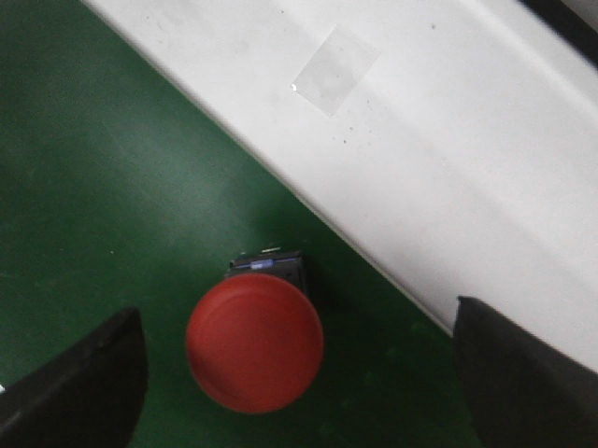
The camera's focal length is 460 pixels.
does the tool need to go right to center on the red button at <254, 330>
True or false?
False.
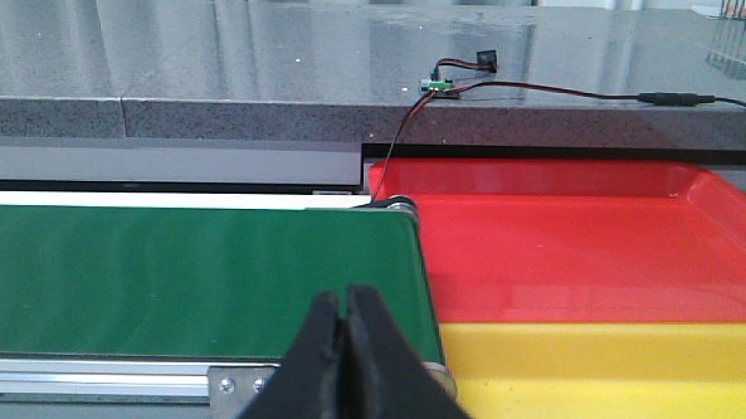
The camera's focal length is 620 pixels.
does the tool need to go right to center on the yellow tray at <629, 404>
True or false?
True.
